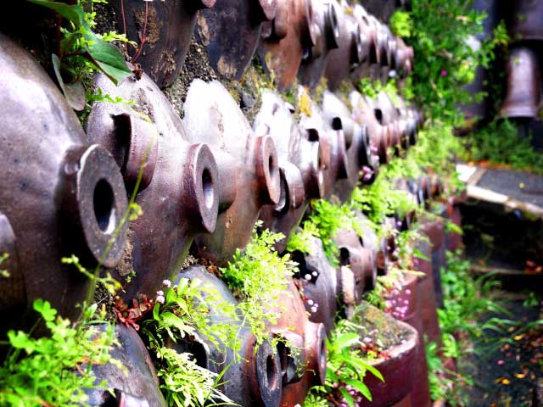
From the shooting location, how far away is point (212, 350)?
1420mm

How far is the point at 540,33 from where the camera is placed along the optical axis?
8602mm

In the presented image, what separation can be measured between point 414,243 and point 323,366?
8.41 ft

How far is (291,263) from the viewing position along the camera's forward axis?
70.1 inches

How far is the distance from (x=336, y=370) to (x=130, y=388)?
1.27m

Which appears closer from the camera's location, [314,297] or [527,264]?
[314,297]

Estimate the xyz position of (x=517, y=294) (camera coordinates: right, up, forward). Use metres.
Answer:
(2.62, -0.97, 6.92)

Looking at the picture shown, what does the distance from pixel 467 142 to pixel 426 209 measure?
464cm

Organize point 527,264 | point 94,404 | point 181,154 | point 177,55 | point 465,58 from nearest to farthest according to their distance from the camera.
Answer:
point 94,404 → point 181,154 → point 177,55 → point 465,58 → point 527,264

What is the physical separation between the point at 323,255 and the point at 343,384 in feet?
1.57

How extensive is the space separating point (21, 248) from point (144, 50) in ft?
2.35

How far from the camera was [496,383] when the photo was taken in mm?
5023

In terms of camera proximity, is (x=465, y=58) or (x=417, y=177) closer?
(x=417, y=177)

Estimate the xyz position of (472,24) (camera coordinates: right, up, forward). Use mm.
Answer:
(1867, 1670, 6031)

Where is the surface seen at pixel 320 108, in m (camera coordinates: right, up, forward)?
(0.24, 0.46, 3.14)

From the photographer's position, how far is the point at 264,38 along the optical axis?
225cm

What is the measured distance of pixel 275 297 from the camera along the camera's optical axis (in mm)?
1738

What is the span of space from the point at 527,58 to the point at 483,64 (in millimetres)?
2692

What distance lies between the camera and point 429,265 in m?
4.34

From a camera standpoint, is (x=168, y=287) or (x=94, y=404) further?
(x=168, y=287)

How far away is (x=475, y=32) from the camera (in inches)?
240

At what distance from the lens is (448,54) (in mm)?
5980

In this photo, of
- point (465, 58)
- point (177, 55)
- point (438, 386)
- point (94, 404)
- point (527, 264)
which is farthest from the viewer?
point (527, 264)
